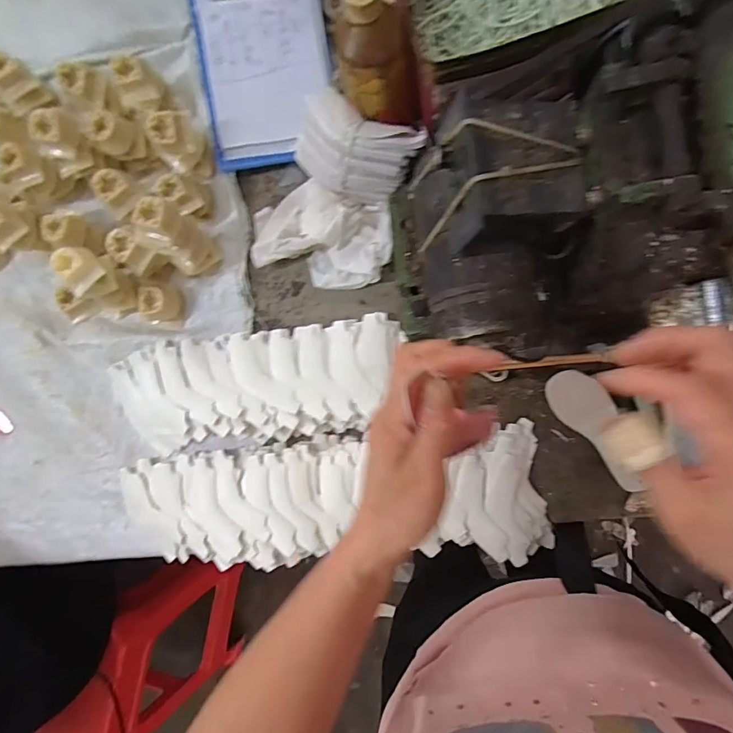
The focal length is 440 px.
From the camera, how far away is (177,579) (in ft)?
2.975

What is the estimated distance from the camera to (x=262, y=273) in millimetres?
556

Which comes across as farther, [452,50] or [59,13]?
[59,13]

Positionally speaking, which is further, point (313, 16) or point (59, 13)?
point (59, 13)

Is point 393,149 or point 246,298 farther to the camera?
point 246,298

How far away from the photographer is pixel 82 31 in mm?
606

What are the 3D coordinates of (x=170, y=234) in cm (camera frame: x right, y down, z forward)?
(-19.8, -13.5, 48.5)

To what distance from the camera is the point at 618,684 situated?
0.215 metres

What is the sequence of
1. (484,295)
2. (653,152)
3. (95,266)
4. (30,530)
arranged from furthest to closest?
(30,530) > (95,266) > (484,295) > (653,152)

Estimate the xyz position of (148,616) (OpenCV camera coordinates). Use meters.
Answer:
(-0.397, 0.464, 0.836)

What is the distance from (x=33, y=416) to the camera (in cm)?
59.0

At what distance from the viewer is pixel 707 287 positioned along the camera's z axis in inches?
11.09

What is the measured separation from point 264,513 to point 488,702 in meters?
0.333

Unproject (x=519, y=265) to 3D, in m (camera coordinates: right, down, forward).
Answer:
(0.126, -0.082, 0.354)

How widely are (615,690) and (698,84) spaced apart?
0.351 metres

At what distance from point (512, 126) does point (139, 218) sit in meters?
0.366

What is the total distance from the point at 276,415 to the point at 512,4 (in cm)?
46.2

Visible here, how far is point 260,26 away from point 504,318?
0.470 m

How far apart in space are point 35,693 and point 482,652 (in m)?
0.667

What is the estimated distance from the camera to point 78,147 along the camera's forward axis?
0.532 meters

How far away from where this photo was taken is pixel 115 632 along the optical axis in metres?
0.770

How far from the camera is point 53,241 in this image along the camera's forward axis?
20.82 inches

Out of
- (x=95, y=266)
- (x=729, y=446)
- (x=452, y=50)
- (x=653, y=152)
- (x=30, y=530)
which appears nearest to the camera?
(x=729, y=446)
